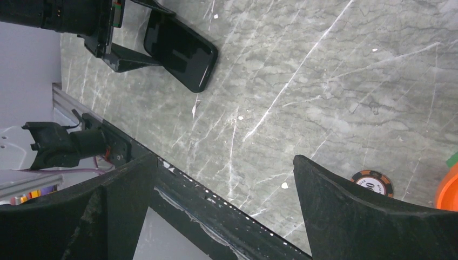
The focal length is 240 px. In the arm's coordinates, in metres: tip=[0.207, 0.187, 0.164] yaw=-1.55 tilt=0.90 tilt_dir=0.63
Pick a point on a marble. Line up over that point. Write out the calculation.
Marble: at (332, 90)
Where the gripper would land: (306, 126)
Error right in the image ~ 0.027 m
Error up in the image ~ 0.041 m
Image right, in the arm's axes = (cos(yaw), sin(yaw)) = (cos(-1.55), sin(-1.55)) = (0.021, -1.000)
Image up, in the arm's axes = (-sin(yaw), cos(yaw)) = (1.000, 0.021)
Move = error right * image right + error up * image up = 0.027 * (0.021, -1.000) + 0.041 * (1.000, 0.021) = (0.042, -0.026) m
Target = tip + move = (0.207, 0.187) + (0.042, -0.026) = (0.249, 0.161) m
Distance to move = sqrt(0.042**2 + (-0.026)**2) = 0.049 m
Lined up already (within 0.02 m)? 0.049 >= 0.02, so no
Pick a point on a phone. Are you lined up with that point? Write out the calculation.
Phone: at (175, 45)
Where the gripper would land: (306, 126)
Error right in the image ~ -0.202 m
Error up in the image ~ 0.108 m
Image right, in the arm's axes = (cos(yaw), sin(yaw)) = (cos(-1.55), sin(-1.55)) = (0.021, -1.000)
Image up, in the arm's axes = (-sin(yaw), cos(yaw)) = (1.000, 0.021)
Move = error right * image right + error up * image up = -0.202 * (0.021, -1.000) + 0.108 * (1.000, 0.021) = (0.104, 0.204) m
Target = tip + move = (0.207, 0.187) + (0.104, 0.204) = (0.311, 0.391) m
Distance to move = sqrt(0.104**2 + 0.204**2) = 0.229 m
Lined up (within 0.02 m)? 0.229 >= 0.02, so no
